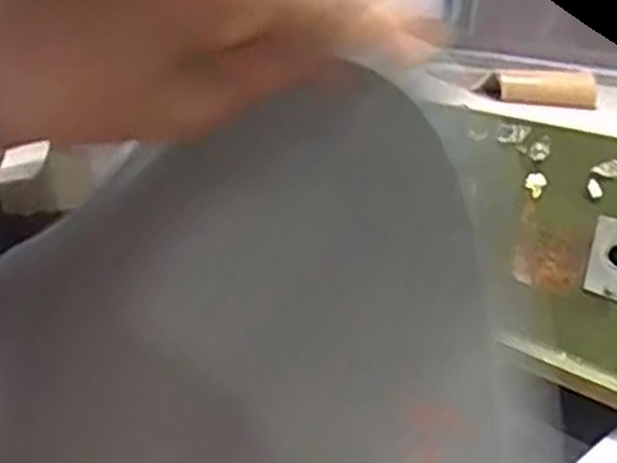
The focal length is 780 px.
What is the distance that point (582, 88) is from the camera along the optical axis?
1.058 metres

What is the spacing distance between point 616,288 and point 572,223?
0.086m

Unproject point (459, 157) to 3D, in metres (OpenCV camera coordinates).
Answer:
(0.189, -0.093, 0.983)

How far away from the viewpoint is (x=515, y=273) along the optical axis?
95.4cm

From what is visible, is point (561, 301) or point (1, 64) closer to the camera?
point (1, 64)

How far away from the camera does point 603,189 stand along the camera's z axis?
862 millimetres

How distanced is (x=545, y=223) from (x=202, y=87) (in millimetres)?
781

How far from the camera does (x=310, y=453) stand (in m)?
0.438

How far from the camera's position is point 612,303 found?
2.886ft

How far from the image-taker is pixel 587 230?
0.881 meters

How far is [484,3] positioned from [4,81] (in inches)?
101.78

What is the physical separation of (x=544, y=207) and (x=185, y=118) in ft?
2.527

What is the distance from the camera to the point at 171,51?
0.192m

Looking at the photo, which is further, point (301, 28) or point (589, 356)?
point (589, 356)

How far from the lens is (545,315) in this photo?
3.083ft

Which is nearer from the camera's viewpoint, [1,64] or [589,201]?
[1,64]

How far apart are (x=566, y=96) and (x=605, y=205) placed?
0.250m

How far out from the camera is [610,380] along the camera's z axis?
0.879m

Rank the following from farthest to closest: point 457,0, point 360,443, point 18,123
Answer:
1. point 457,0
2. point 360,443
3. point 18,123

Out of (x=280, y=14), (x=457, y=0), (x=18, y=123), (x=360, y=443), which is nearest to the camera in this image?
(x=280, y=14)

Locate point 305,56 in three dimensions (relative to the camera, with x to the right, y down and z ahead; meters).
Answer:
(-0.001, -0.046, 0.205)

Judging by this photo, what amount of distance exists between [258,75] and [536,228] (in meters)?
0.781

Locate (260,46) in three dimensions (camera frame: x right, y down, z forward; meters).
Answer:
(-0.012, -0.046, 0.193)
